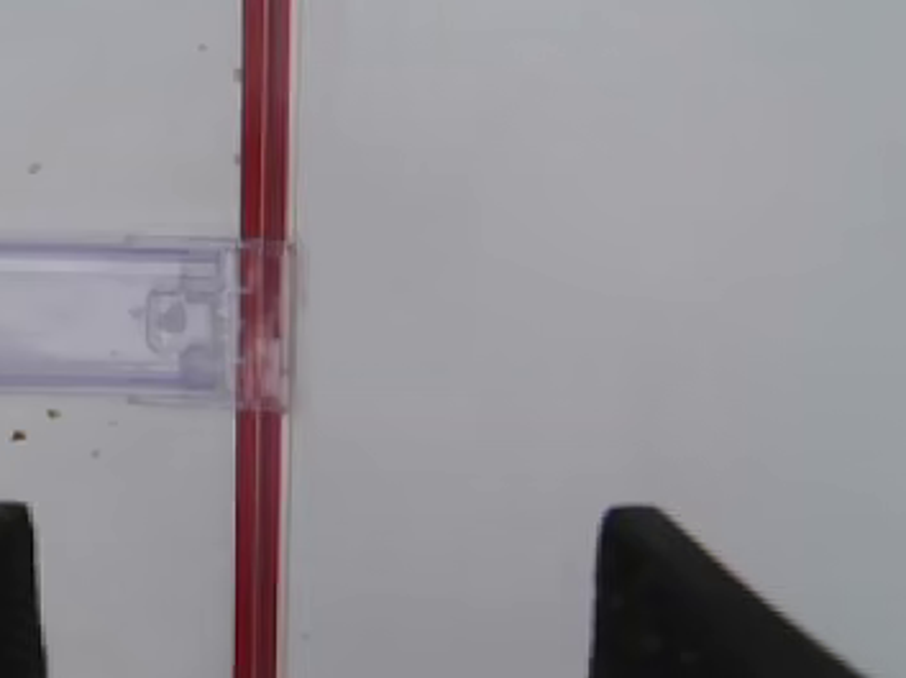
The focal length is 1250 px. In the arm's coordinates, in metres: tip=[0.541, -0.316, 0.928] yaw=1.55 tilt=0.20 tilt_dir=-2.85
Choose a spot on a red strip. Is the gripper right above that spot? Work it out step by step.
Red strip: at (264, 195)
Going straight down, the gripper lands at: (359, 275)
Offset right in the image ≈ -0.021 m
Offset up in the image ≈ 0.018 m
Image right, in the arm's axes = (cos(yaw), sin(yaw)) = (cos(1.55), sin(1.55)) = (0.021, 1.000)
Image up, in the arm's axes = (-sin(yaw), cos(yaw)) = (-1.000, 0.021)
Move = offset right × image right + offset up × image up = -0.021 × (0.021, 1.000) + 0.018 × (-1.000, 0.021) = (-0.018, -0.021) m
Goal = tip + move = (0.541, -0.316) + (-0.018, -0.021) = (0.523, -0.337) m
Length of the move = √((-0.018)² + (-0.021)²) = 0.028 m
Lined up (within 0.02 m)? 0.028 ≥ 0.02, so no
